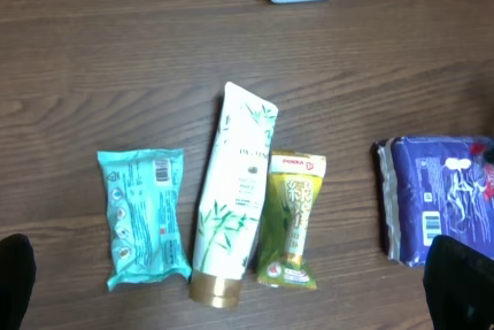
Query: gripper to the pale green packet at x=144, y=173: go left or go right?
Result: Left.
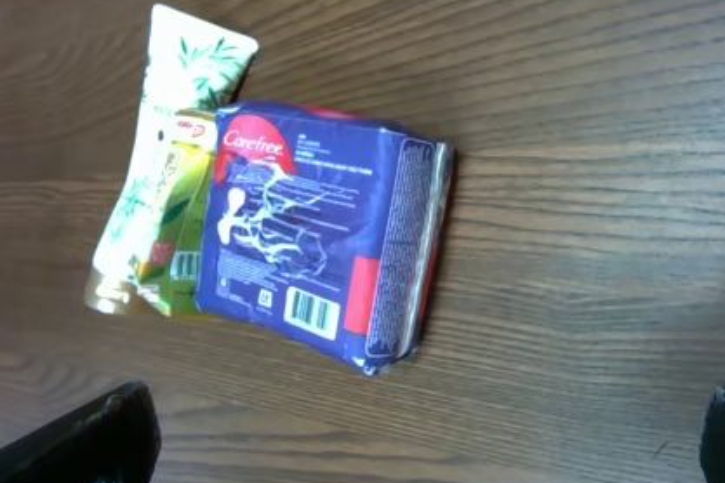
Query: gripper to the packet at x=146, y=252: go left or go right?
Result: Left.
